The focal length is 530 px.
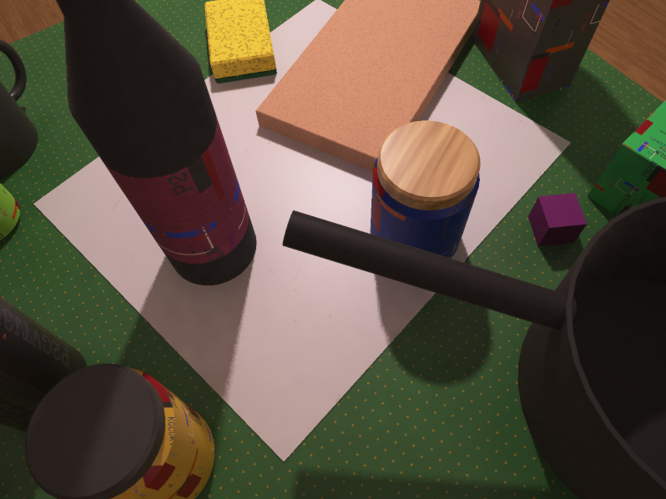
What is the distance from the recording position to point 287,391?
0.398m

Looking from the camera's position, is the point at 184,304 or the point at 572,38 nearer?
the point at 184,304

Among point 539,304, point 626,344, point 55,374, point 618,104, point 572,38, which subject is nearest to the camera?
point 539,304

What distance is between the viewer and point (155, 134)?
28.5 centimetres

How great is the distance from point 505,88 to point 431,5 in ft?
0.413

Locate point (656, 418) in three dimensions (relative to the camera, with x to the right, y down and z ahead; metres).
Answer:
(0.230, 0.120, 0.376)

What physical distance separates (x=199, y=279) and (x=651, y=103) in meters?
0.467

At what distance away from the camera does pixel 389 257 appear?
301 millimetres

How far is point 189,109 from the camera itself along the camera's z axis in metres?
0.290

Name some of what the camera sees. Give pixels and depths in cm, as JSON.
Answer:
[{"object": "box", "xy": [368, 73], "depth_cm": 52.7}, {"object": "sponge", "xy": [239, 39], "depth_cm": 55.0}, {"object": "jar", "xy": [117, 439], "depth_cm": 27.1}]

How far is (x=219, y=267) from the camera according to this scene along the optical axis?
0.421 m

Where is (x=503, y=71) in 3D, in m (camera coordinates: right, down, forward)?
(0.173, -0.180, 0.534)

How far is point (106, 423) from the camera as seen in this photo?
275 millimetres

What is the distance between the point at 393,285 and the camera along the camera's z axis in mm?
437

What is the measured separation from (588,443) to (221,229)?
10.67 inches

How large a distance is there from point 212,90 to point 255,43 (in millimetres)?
66

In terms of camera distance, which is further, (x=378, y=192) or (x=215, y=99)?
(x=215, y=99)

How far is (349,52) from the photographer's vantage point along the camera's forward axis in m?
0.543
